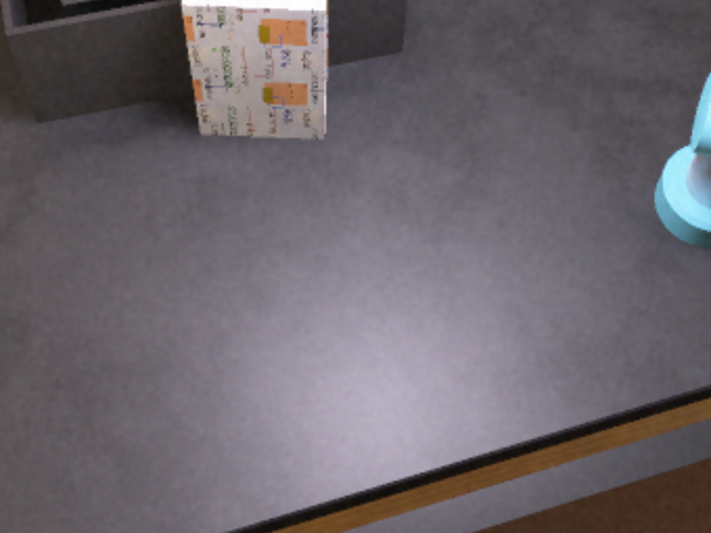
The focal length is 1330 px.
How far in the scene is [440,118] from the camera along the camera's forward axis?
3.463 ft

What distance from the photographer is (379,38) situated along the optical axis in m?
1.06

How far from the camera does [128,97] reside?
104.2 centimetres

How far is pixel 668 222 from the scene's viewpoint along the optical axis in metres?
1.01
